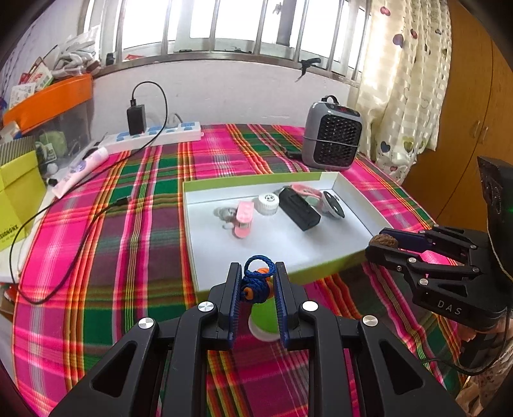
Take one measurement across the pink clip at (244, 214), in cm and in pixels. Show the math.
True size ~ 4.3 cm
Opposite edges: (241, 238), (246, 201)
Size in pixels = sqrt((246 - 241)**2 + (238 - 201)**2) = 37 px
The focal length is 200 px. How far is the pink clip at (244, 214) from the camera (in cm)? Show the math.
Depth = focal length * true size / size in pixels = 200 * 4.3 / 37 = 23.2 cm
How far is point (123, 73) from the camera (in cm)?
34.5
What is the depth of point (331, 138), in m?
0.314
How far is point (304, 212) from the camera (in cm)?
23.4
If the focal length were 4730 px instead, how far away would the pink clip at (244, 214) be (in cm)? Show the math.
Depth = focal length * true size / size in pixels = 4730 * 4.3 / 37 = 549.7 cm
